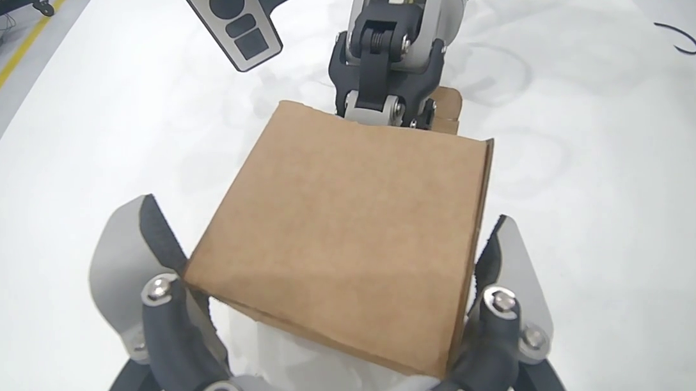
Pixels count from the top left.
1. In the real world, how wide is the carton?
roughly 81 mm
